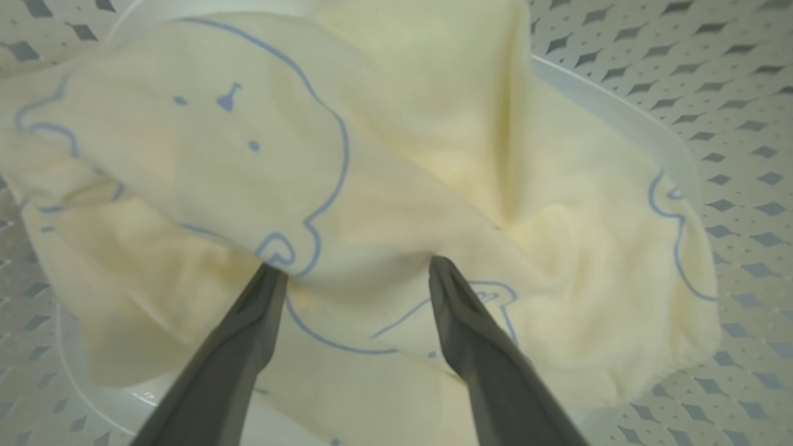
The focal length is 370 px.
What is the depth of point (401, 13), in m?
0.106
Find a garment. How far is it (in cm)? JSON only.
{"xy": [342, 143], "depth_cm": 9.8}
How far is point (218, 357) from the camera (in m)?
0.070
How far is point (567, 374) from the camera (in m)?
0.138
